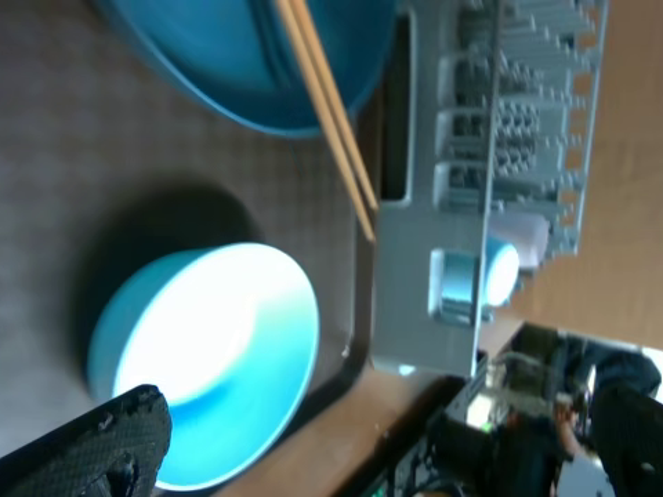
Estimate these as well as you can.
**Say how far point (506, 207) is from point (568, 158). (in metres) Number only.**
0.157

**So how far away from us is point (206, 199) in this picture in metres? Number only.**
0.255

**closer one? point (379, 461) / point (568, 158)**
point (379, 461)

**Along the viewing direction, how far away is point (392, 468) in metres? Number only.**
0.458

